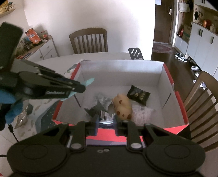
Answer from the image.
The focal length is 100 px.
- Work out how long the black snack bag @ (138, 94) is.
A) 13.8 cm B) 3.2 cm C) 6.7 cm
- C
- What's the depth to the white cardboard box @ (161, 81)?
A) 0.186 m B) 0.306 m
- B
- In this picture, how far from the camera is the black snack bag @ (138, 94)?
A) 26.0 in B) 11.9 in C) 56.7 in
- B
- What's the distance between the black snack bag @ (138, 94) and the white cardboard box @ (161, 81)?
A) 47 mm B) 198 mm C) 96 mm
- C
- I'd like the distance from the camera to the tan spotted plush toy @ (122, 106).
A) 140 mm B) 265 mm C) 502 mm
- B
